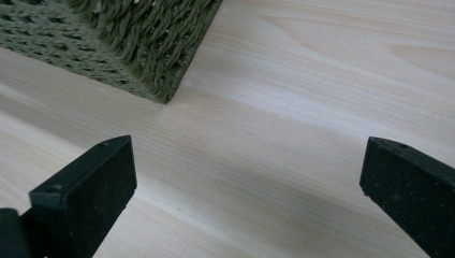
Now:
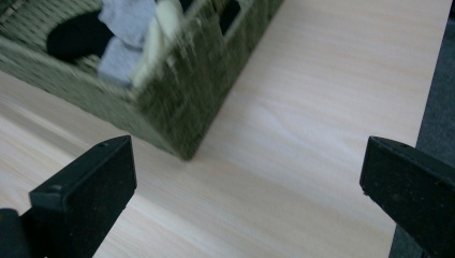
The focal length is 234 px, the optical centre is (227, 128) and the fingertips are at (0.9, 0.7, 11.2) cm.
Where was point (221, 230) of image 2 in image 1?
[217, 194]
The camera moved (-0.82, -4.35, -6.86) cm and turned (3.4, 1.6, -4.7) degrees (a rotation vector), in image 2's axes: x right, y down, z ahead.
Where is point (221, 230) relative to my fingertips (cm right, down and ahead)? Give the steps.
Same point in image 1: (217, 194)
Lens distortion: small
Corrected for the turn = (217, 194) rotated by (-3.4, -1.6, 4.7) degrees = (204, 208)
Disparity in y = 208 - 230 = -22 px
Pixels from centre = 208 - 128 = 80 px
Depth = (focal length * move down - pixels from centre * move ahead) / disparity = (234 * (-4.35) - 80 * (-6.86)) / (-22) = (-1017.9 - (-548.8)) / (-22) = -469.1 / (-22) = 21.3 cm
Right of the camera = (x - centre x) * depth / focal length = (221 - 227) * 21.3 / 234 = -0.5 cm
Down from the camera = (y - centre y) * depth / focal length = (230 - 128) * 21.3 / 234 = 9.3 cm
From the fingertips = (right, down, depth) - fingertips = (-0.5, 9.3, 21.3) - (0.9, 0.7, 11.2) = (-1.4, 8.6, 10.1) cm
If I closed now, would that point be between the fingertips? no
